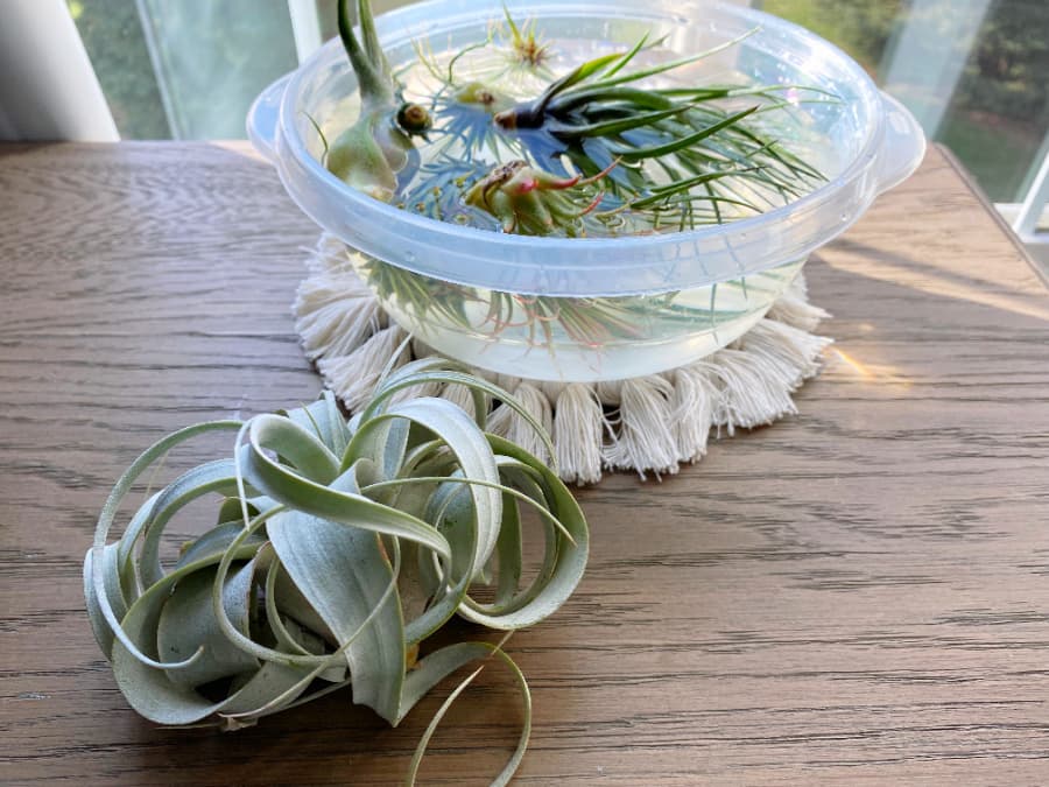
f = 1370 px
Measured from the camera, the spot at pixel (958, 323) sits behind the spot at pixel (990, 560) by 10 cm.
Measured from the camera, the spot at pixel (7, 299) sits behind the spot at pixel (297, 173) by 9 cm.
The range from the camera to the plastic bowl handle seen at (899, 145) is 57 cm.
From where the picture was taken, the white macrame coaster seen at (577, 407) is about 55 cm away.
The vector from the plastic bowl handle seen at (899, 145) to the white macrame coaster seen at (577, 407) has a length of 17 cm.
